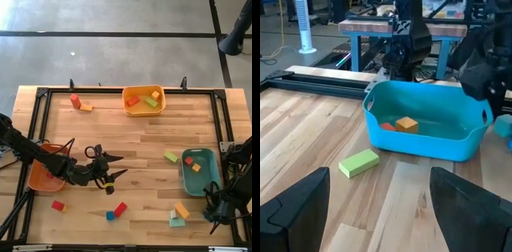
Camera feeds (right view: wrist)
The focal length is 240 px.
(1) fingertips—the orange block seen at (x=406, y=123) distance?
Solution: It measures 13.9 in.
